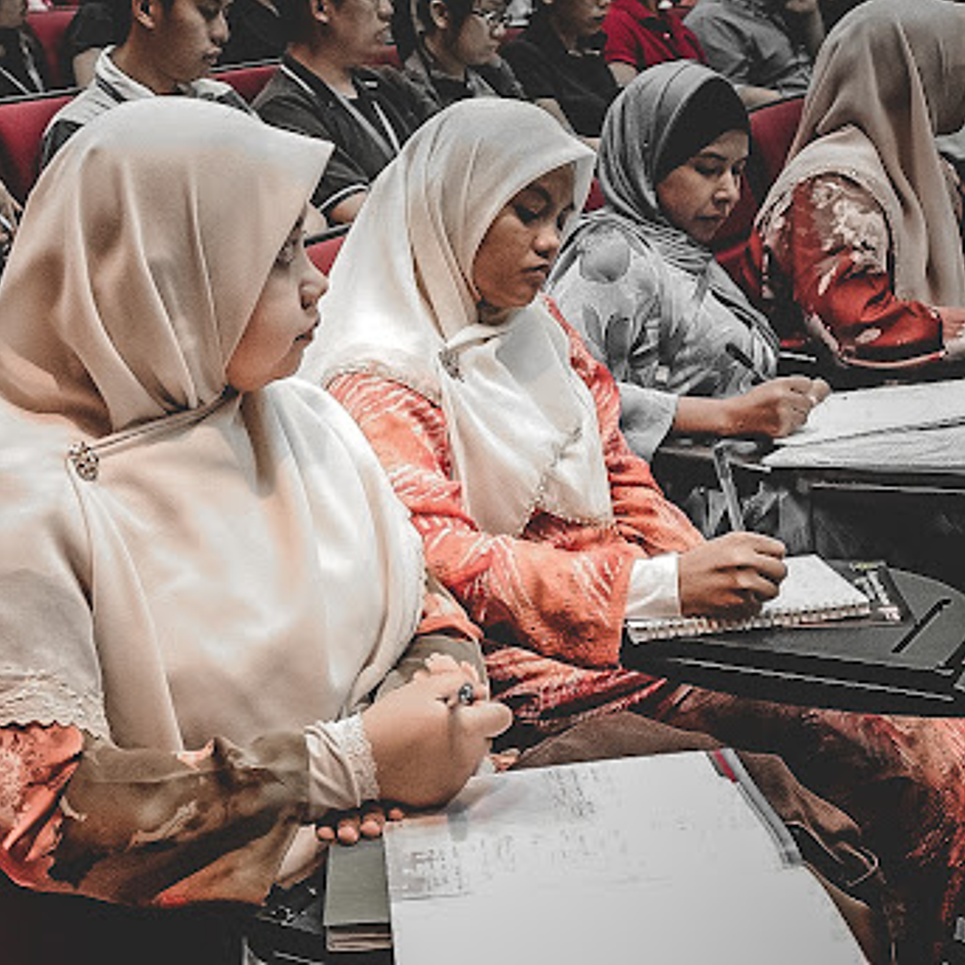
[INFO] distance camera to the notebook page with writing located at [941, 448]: 255.8 cm.
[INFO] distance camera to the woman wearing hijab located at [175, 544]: 197.0 cm.
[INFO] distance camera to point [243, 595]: 197.6 cm.
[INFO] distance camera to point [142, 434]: 196.8 cm.
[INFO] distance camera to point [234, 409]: 204.1 cm.
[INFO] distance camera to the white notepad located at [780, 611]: 216.9 cm.
